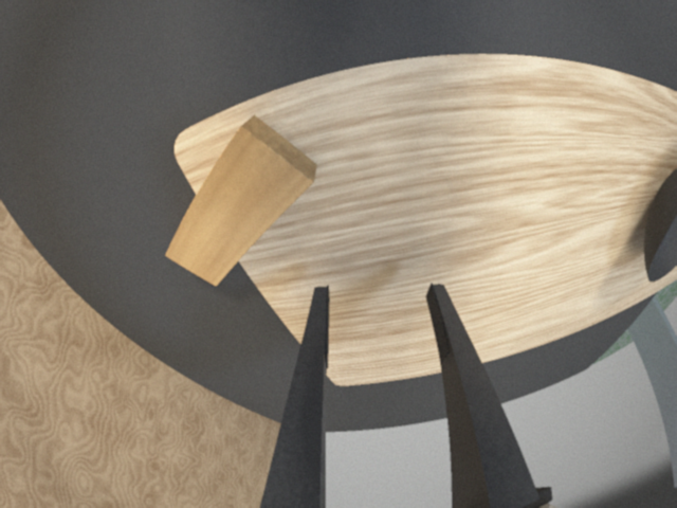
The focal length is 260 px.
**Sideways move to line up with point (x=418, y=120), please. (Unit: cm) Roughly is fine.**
1cm to the right

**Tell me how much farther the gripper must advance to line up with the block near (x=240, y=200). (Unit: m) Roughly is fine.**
0.01m

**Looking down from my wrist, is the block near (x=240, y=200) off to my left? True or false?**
true

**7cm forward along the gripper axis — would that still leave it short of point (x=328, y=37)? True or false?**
false

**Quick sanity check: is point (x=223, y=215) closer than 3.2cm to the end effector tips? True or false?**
false

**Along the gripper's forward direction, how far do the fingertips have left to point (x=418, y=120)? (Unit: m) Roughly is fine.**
0.03m

